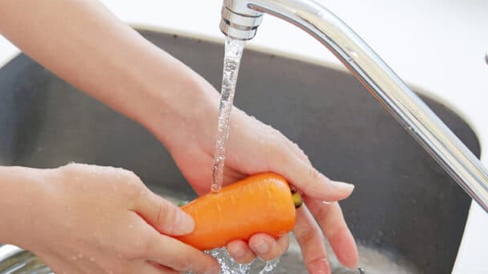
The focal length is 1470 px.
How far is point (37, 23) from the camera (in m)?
1.295
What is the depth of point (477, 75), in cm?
142.7
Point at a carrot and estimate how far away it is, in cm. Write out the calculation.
Location: (243, 212)
Edges: (178, 238), (298, 195)
Size in the image = √((298 − 178)² + (238 − 195)²) = 127 px
True size ≈ 10.5 cm
Depth = focal length × true size ÷ size in the image = 1470 × 10.5 ÷ 127 = 121.5 cm
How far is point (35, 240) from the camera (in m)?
1.144
